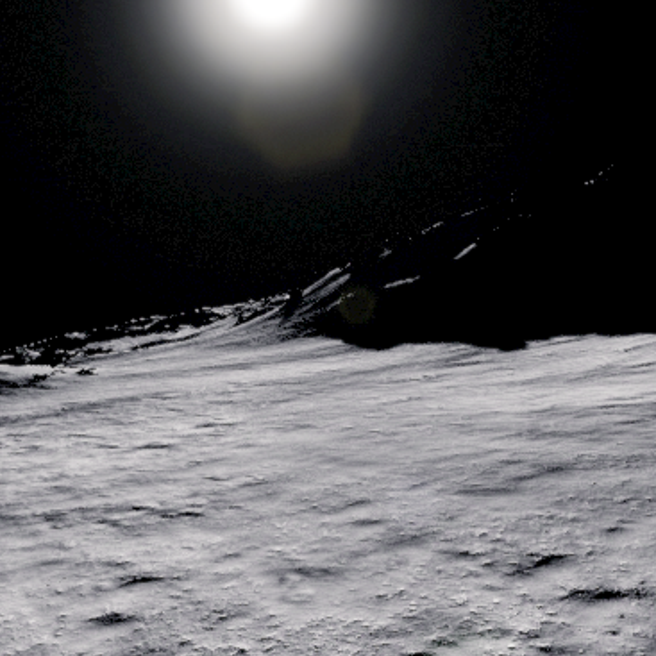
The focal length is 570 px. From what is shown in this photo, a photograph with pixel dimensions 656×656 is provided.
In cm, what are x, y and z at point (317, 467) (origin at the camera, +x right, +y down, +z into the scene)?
(-23, 347, 1363)

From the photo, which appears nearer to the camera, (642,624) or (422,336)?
(642,624)

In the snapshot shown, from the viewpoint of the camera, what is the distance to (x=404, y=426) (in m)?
17.0

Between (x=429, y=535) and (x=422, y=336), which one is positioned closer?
(x=429, y=535)

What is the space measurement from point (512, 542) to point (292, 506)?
14.8ft

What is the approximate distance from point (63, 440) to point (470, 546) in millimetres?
18495

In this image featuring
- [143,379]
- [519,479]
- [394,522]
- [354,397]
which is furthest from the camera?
[143,379]

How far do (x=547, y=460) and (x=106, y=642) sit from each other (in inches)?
355

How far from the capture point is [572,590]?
21.1ft

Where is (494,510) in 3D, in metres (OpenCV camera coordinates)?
(2.87, 3.19, 9.34)

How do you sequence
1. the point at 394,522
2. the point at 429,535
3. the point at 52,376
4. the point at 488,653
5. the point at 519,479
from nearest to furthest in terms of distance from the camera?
the point at 488,653 < the point at 429,535 < the point at 394,522 < the point at 519,479 < the point at 52,376

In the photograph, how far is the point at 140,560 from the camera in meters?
9.07

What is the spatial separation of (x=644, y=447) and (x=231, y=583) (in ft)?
30.0

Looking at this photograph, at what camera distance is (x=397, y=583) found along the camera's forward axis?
7.23 meters

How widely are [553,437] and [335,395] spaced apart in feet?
42.0

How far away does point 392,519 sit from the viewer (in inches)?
377

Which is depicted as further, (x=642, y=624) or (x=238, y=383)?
(x=238, y=383)

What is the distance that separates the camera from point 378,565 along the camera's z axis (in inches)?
309

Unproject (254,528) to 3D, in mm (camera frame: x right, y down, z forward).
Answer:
(-1279, 3622, 9973)

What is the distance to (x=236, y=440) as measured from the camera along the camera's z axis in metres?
18.0

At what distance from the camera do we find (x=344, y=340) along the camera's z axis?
2147 inches

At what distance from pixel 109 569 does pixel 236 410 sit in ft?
51.4

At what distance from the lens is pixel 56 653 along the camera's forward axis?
648cm
